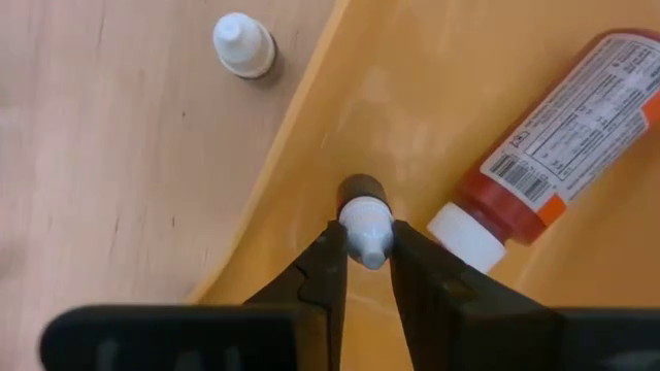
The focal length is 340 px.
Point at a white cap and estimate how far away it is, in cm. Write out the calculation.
Pixel: (466, 238)
Edges: (436, 214), (496, 263)
Apparent size = sqrt((496 - 436)**2 + (263 - 214)**2) = 77 px
True size ~ 2.7 cm
Distance = focal length * true size / apparent size = 340 * 2.7 / 77 = 11.9 cm
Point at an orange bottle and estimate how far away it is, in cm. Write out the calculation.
Pixel: (596, 111)
Edges: (524, 114), (593, 179)
Apparent size = sqrt((593 - 524)**2 + (179 - 114)**2) = 95 px
True size ~ 3.1 cm
Distance = focal length * true size / apparent size = 340 * 3.1 / 95 = 11.1 cm
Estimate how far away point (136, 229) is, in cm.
14.4
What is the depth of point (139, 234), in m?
0.14
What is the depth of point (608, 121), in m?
0.11
